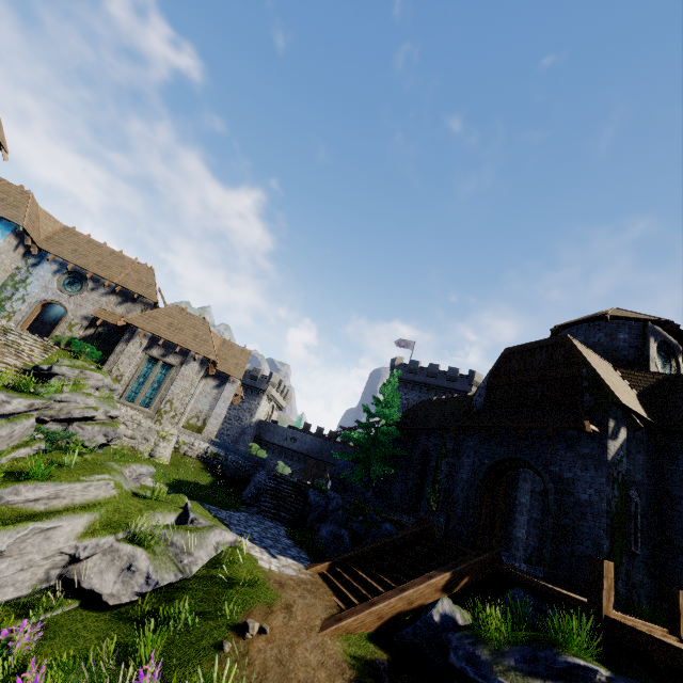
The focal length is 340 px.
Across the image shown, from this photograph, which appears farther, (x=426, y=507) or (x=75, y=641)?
(x=426, y=507)

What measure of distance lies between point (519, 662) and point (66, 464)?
11718 mm

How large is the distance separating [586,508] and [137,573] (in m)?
12.7

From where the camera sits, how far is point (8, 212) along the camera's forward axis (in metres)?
22.9

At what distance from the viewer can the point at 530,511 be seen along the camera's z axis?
67.1ft

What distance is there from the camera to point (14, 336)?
20.8 metres

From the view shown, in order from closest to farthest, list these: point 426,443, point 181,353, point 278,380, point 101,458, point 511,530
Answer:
point 101,458 < point 511,530 < point 426,443 < point 181,353 < point 278,380

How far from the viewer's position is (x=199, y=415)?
2800 centimetres

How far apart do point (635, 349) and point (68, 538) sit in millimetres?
21356

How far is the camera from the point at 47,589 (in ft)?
24.2

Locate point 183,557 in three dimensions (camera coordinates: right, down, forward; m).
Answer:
(-4.06, 5.54, 8.76)

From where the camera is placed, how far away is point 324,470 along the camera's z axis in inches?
1784

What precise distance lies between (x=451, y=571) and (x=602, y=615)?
129 inches

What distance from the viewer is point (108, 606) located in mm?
7656

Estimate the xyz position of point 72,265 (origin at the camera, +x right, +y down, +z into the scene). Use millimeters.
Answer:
(-20553, -5820, 26047)

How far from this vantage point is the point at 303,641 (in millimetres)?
7211

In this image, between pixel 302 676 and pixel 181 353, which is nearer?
pixel 302 676

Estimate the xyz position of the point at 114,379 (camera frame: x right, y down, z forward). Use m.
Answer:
(-15.50, 2.59, 23.34)

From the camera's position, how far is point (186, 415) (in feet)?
90.0

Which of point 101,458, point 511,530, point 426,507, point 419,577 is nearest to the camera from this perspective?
point 419,577

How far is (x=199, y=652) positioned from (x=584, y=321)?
19666 millimetres

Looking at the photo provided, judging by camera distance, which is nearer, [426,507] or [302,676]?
[302,676]

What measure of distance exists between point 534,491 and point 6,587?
23531mm
